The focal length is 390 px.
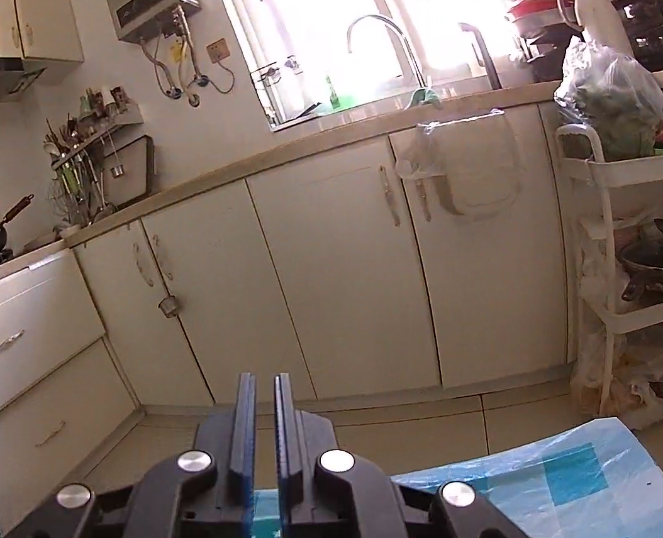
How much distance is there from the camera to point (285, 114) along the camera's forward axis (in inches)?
55.95

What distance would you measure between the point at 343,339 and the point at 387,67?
0.992 meters

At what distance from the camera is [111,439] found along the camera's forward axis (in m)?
1.132

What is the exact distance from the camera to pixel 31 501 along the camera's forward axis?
0.738 m

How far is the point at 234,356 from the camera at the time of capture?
111.4 centimetres

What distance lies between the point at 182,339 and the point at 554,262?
1.076 metres

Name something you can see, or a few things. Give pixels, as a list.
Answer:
- white trolley (643,273)

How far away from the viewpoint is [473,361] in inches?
37.31

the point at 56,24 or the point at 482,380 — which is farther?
the point at 56,24

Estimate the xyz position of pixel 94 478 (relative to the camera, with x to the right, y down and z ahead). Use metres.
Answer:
(-0.774, 0.710, 0.979)

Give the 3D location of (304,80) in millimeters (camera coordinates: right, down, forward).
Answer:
(-79, -729, 1373)

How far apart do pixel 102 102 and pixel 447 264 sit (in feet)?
5.025

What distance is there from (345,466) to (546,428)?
3.195 feet

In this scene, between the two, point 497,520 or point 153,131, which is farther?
point 153,131

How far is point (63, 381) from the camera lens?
0.984 m

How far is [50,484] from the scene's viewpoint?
82.6cm

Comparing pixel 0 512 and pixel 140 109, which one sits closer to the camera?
pixel 0 512

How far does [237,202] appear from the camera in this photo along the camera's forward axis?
37.55 inches
